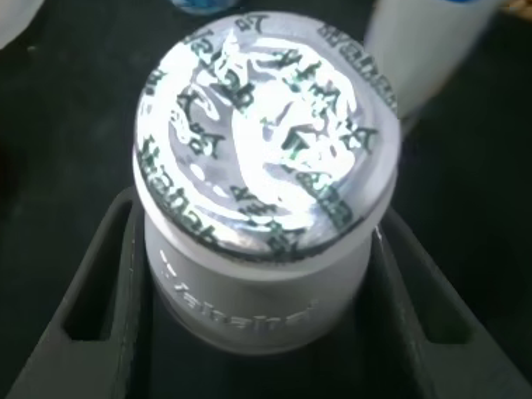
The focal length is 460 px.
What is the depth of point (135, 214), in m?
0.117
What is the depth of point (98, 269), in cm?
10.5
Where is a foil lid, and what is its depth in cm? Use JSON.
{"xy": [266, 149], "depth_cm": 8.1}
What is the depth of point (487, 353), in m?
0.086
